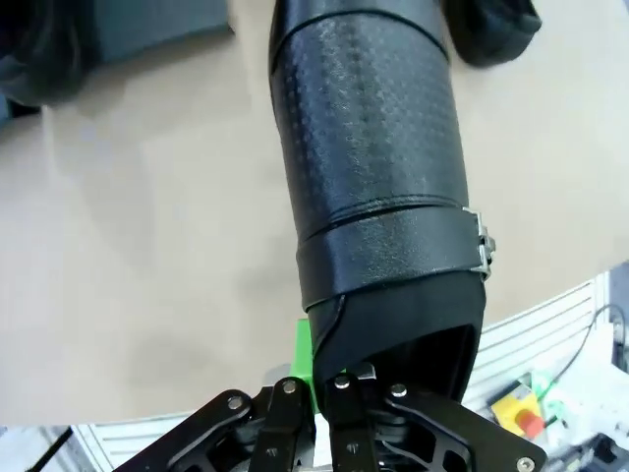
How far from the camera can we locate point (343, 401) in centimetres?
9.6

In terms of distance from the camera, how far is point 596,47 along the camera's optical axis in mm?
350

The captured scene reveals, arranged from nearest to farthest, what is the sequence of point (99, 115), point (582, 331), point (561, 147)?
point (99, 115)
point (561, 147)
point (582, 331)

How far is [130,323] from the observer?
329mm

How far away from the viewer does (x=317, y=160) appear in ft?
0.350

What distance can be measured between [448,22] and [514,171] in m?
0.182

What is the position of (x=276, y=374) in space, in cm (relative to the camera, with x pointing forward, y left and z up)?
(35.1, 4.1, -13.6)

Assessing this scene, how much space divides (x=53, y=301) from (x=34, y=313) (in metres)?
0.037

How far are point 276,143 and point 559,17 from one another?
0.433m

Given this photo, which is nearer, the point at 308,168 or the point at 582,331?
the point at 308,168

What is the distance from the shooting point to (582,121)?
35.9 centimetres

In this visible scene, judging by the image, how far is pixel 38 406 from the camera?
325 mm

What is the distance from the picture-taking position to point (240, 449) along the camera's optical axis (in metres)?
0.100

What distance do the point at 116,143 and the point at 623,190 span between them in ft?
2.141

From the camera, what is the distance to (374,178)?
0.100 m

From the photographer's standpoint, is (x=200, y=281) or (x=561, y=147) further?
(x=561, y=147)

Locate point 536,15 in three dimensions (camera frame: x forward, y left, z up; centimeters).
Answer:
(23.9, -20.5, 21.2)

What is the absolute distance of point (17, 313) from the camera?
31.2cm

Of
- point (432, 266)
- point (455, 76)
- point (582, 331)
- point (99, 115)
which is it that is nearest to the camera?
point (432, 266)

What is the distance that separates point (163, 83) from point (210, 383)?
0.310m

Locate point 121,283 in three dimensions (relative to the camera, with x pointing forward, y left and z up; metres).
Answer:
(0.324, 0.198, -0.042)

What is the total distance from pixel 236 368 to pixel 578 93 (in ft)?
1.771

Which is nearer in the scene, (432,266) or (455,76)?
(432,266)
